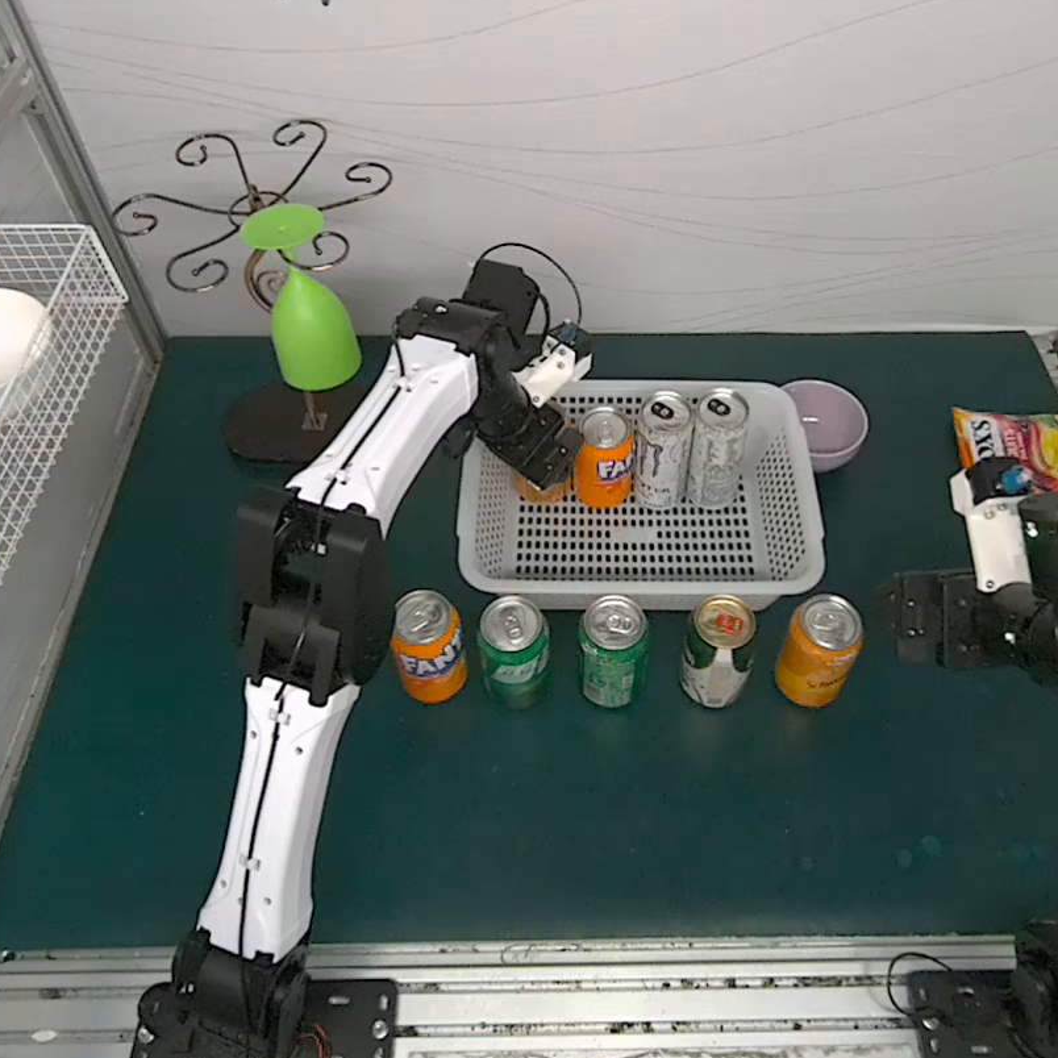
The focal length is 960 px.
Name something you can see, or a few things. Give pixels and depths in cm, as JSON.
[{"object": "green can by Fanta", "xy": [615, 627], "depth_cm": 86.3}, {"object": "orange yellow drink can", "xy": [823, 637], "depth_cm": 87.9}, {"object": "green gold-top can", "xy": [716, 667], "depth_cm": 86.4}]
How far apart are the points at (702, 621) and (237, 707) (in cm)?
40.6
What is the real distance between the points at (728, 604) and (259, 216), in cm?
56.4
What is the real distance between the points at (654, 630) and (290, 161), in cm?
57.9
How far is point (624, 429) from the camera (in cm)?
100.1
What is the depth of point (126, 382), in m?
1.222
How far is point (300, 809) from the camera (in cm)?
64.6
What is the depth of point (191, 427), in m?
1.161
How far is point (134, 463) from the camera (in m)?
1.116
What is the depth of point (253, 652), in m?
0.628
